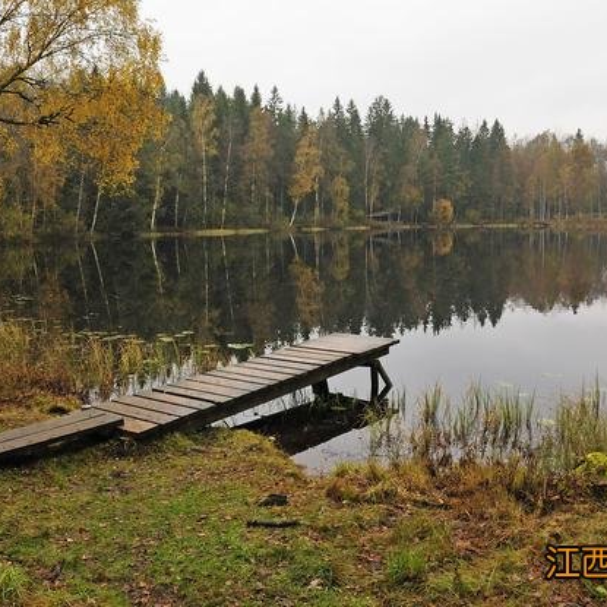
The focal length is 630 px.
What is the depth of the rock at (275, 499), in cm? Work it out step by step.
Edges: (258, 502), (288, 502)
Actual size ≈ 30.8 cm
Size in pixels = 288 − 258 = 30 px
Depth = focal length × actual size / size in pixels = 630 × 30.8 / 30 = 646.8 cm
